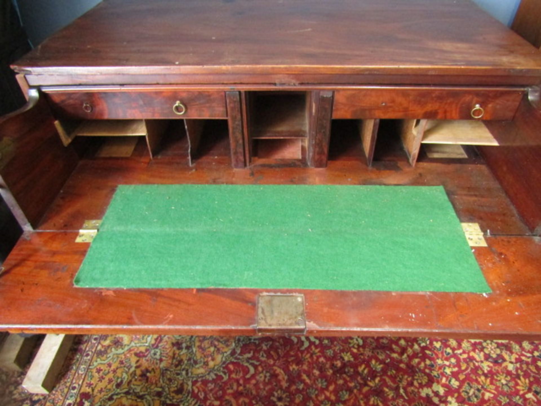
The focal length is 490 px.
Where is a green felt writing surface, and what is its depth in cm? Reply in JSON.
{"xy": [282, 240], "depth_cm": 97.0}
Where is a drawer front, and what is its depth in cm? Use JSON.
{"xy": [427, 104], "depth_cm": 102.0}
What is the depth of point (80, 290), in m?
0.888
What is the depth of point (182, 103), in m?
1.030
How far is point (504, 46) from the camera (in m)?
1.038
